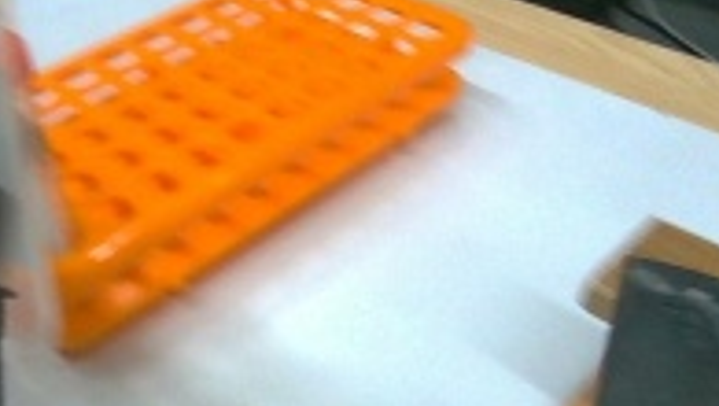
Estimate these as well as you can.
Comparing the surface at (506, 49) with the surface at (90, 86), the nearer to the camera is the surface at (90, 86).
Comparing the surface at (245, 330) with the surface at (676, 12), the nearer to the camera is the surface at (245, 330).
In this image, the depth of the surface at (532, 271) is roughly 331 mm.
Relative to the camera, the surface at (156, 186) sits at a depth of 297 mm.
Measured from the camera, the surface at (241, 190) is 304 mm away.
